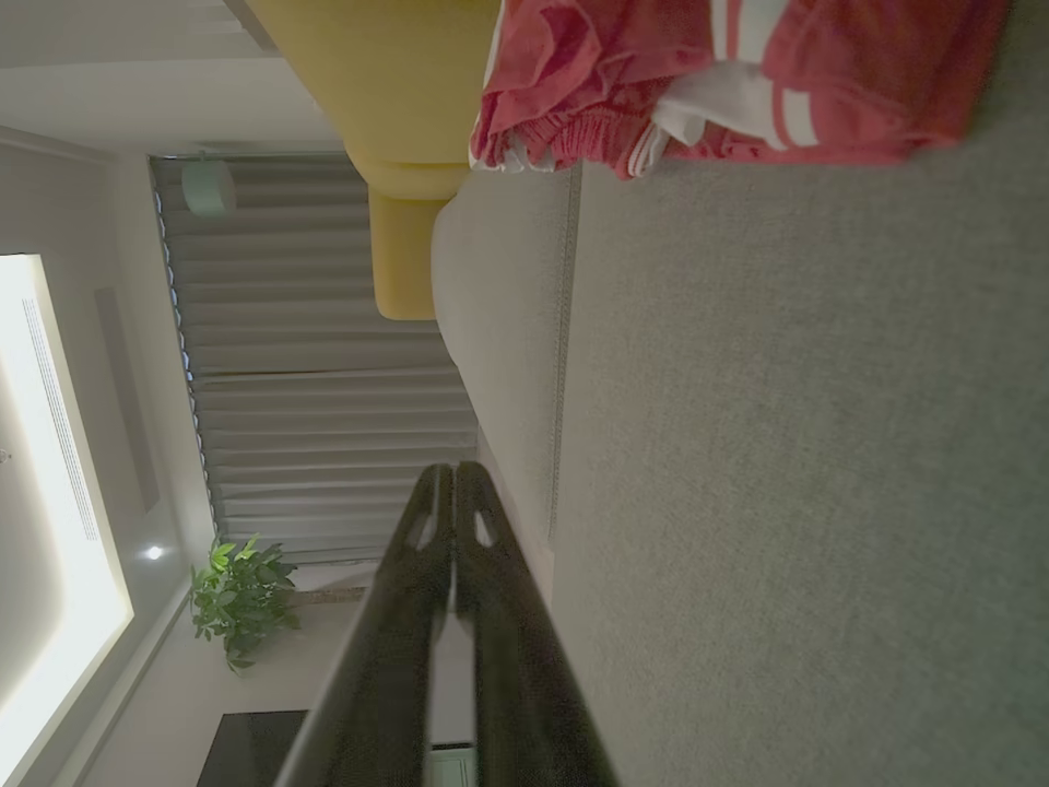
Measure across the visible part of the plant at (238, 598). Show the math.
True size ≈ 69.7 cm
Edges: (196, 635), (281, 562)
Size in pixels = √((281 − 196)² + (635 − 562)²) = 112 px
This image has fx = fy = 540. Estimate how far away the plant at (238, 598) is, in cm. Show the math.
Depth = focal length × true size / size in pixels = 540 × 69.7 / 112 = 336.1 cm
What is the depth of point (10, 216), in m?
2.48
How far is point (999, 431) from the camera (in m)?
0.10
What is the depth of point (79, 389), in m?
3.03
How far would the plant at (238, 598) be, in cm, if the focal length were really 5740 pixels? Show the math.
Depth = focal length × true size / size in pixels = 5740 × 69.7 / 112 = 3572.1 cm
